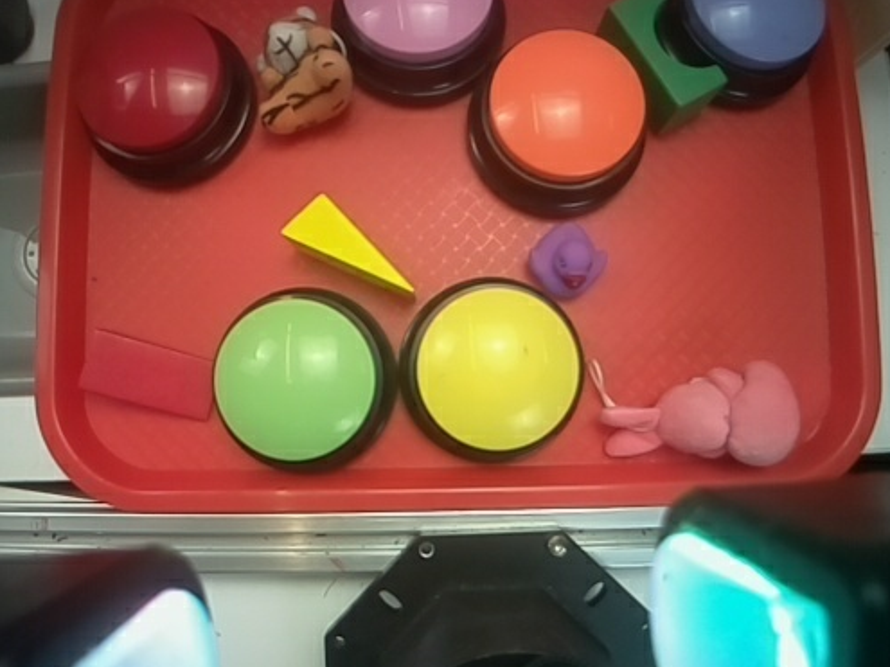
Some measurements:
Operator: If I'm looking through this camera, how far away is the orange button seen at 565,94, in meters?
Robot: 0.262 meters, roughly.
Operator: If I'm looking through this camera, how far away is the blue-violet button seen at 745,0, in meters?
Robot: 0.260 meters, roughly.
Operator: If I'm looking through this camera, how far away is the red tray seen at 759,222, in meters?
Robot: 0.297 meters, roughly.
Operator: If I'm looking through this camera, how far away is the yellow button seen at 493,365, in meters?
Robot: 0.254 meters, roughly.
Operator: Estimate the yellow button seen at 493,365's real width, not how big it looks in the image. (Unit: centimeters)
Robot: About 8.1 centimeters, judging by the image.
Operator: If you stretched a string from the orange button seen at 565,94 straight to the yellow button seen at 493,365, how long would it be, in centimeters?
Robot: Just about 12.7 centimeters.
